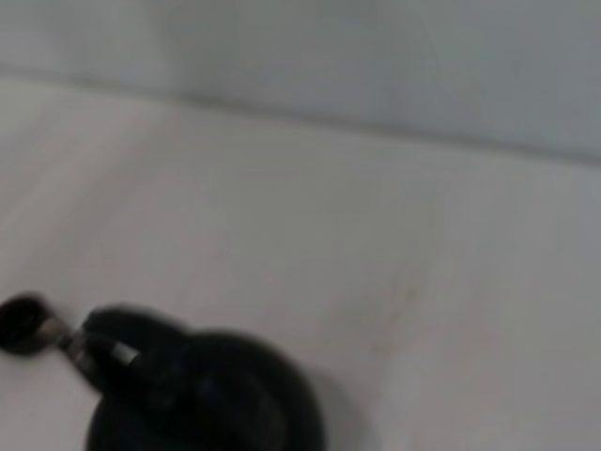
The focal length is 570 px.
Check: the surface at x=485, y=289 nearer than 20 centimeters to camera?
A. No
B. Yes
A. No
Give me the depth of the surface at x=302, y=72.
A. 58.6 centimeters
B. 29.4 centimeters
A. 58.6 centimeters
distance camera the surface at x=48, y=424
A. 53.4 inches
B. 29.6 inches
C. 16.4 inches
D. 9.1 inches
C. 16.4 inches
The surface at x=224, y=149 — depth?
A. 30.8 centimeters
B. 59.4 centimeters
B. 59.4 centimeters
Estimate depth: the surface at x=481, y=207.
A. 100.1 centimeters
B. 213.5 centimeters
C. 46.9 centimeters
C. 46.9 centimeters
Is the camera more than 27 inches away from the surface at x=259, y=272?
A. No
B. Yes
A. No
